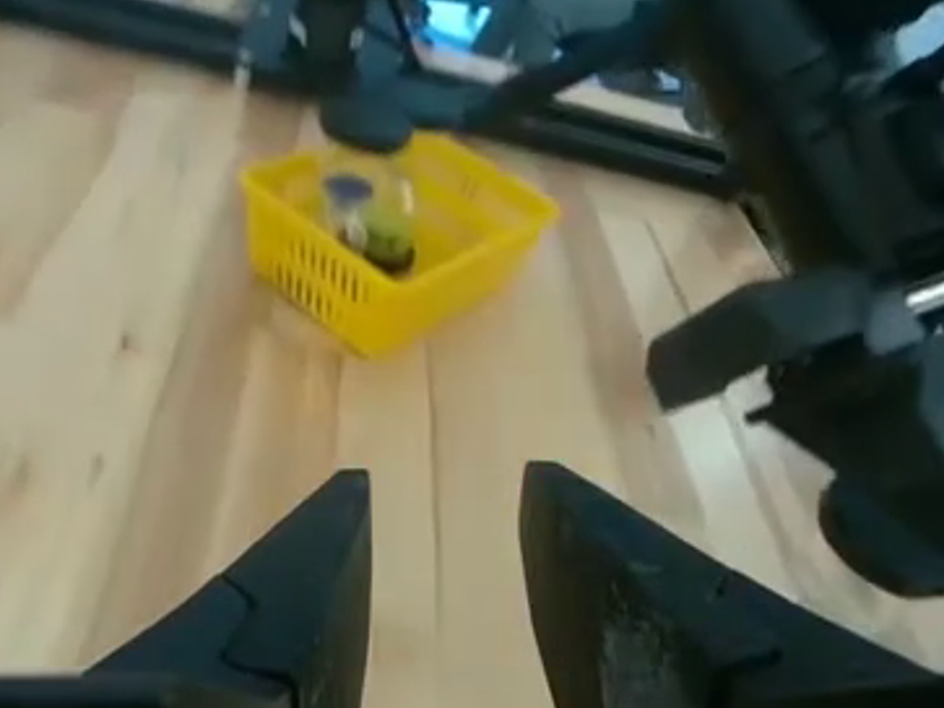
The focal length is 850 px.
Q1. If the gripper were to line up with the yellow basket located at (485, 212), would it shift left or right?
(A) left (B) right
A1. B

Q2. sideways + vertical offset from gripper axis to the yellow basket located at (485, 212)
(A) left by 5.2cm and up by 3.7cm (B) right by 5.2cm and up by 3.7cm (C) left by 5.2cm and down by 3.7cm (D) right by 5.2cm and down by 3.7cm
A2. D

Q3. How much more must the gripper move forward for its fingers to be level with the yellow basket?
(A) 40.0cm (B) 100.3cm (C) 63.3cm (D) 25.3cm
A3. A

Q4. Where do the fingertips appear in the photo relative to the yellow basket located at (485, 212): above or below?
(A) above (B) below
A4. B

